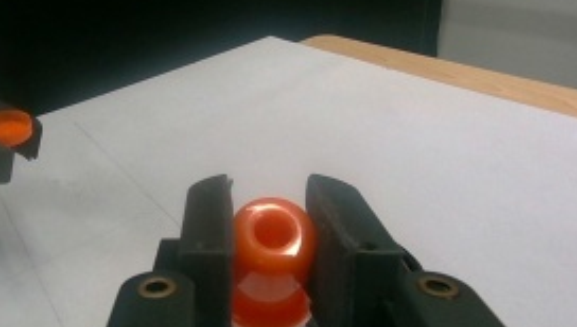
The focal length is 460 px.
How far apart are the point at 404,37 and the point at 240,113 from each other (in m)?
1.053

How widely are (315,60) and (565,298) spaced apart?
0.370m

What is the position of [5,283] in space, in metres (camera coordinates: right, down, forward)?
(-0.174, 0.074, 0.259)

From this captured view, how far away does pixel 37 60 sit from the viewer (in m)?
0.591

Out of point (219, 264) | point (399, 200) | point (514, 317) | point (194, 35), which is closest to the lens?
point (219, 264)

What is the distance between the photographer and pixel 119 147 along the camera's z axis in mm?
398

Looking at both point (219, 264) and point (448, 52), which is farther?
point (448, 52)

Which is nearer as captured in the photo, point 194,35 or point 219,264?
point 219,264

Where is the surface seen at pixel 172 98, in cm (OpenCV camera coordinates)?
(-12.3, -6.8, 48.0)

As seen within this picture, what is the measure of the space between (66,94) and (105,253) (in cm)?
43.6

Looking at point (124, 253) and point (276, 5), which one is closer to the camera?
point (124, 253)

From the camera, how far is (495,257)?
259 millimetres

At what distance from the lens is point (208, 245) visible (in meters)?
0.074

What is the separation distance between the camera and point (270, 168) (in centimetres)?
35.4

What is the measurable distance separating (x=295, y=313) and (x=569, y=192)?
10.63 inches

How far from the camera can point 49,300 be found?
246mm

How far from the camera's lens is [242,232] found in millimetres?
93

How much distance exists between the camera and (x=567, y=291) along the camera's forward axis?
23.7 cm

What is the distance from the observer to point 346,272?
76mm

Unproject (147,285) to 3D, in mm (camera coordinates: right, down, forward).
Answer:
(-22, 19, 67)

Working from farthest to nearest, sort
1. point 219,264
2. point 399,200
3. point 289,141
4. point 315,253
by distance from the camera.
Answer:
1. point 289,141
2. point 399,200
3. point 315,253
4. point 219,264

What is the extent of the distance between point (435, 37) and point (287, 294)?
185.2cm
